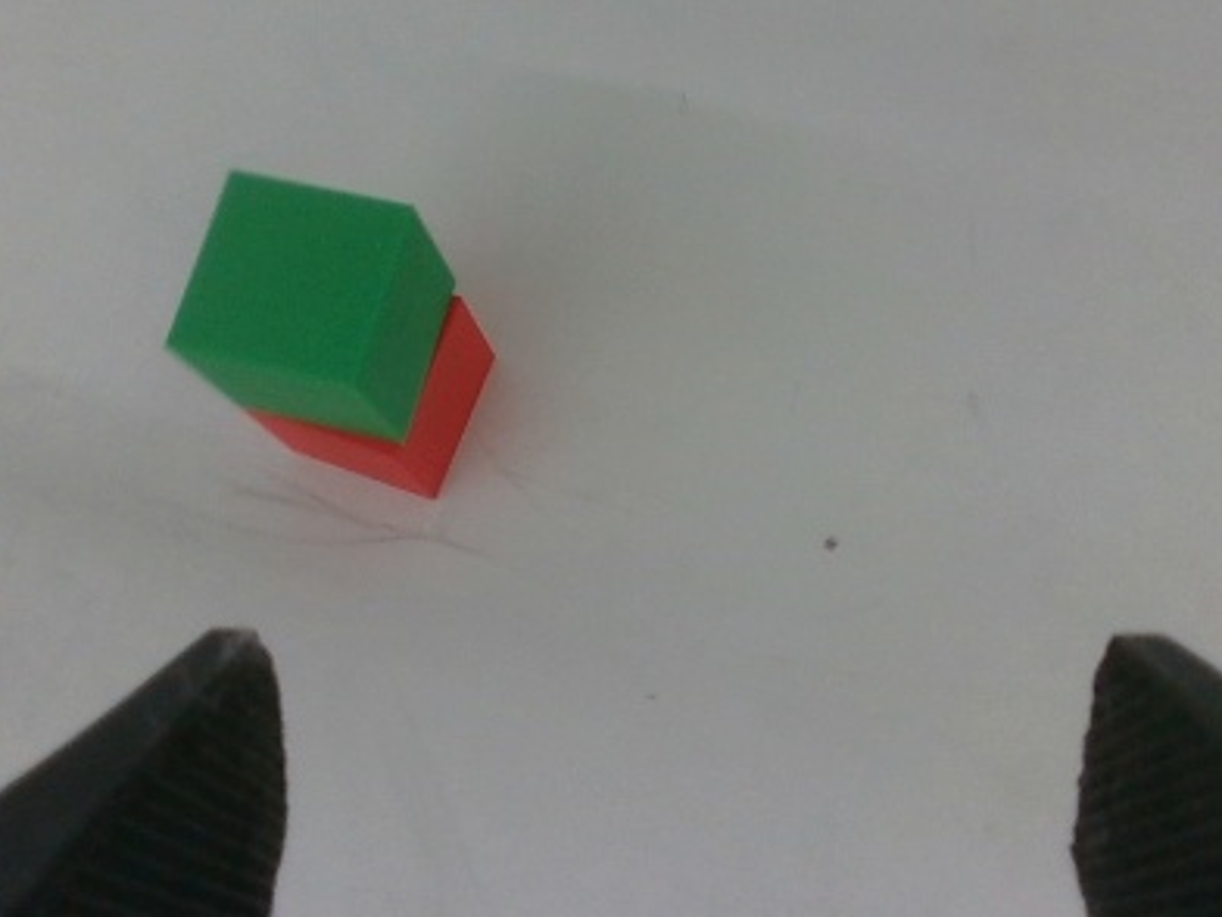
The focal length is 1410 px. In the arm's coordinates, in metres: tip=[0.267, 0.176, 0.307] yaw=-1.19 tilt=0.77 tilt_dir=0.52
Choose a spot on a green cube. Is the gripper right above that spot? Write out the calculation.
Green cube: at (316, 294)
Spot straight below the gripper: (770, 901)
Error right in the image: about -0.104 m
Error up in the image: about 0.134 m
Image right, in the arm's axes = (cos(yaw), sin(yaw)) = (cos(-1.19), sin(-1.19)) = (0.372, -0.928)
Image up, in the arm's axes = (-sin(yaw), cos(yaw)) = (0.928, 0.372)
Move = error right * image right + error up * image up = -0.104 * (0.372, -0.928) + 0.134 * (0.928, 0.372) = (0.086, 0.146) m
Target = tip + move = (0.267, 0.176) + (0.086, 0.146) = (0.353, 0.322) m
Length of the move = sqrt(0.086^2 + 0.146^2) = 0.169 m
Lined up (within 0.02 m)? 0.169 >= 0.02, so no
